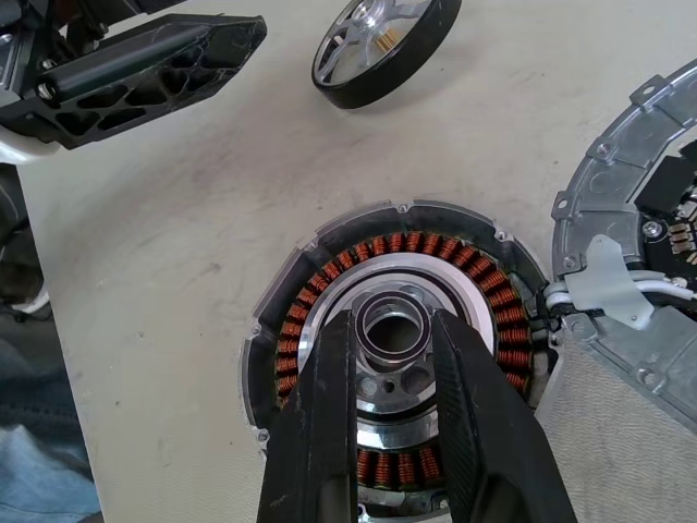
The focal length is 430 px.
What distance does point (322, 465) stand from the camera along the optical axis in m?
0.060

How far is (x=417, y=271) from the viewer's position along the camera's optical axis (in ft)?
0.388

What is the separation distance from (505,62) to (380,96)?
0.196 ft

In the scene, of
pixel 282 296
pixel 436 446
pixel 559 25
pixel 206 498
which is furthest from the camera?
pixel 559 25

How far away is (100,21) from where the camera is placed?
18.7cm

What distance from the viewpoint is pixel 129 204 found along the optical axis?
26.9cm

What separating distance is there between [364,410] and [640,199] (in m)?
0.082

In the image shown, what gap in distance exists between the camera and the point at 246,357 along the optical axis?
0.123 meters

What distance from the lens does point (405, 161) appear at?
193 mm

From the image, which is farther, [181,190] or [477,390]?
[181,190]

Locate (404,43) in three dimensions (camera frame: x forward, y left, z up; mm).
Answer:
(191, -27, 96)

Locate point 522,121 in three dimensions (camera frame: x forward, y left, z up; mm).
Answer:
(180, -75, 58)

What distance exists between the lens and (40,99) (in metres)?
0.135

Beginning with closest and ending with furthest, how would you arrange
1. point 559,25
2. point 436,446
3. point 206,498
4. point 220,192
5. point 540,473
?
1. point 540,473
2. point 436,446
3. point 206,498
4. point 559,25
5. point 220,192

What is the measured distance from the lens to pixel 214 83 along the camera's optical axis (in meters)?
0.153

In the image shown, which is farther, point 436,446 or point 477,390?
point 436,446

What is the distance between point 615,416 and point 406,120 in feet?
0.488

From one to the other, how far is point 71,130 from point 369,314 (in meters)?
0.122

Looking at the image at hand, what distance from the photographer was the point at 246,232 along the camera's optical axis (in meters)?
0.213

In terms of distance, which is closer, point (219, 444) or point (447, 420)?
point (447, 420)

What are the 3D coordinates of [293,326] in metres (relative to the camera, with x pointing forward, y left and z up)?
(0.125, 0.014, -0.019)

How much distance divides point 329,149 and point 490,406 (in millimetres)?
172

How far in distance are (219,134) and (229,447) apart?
184 millimetres
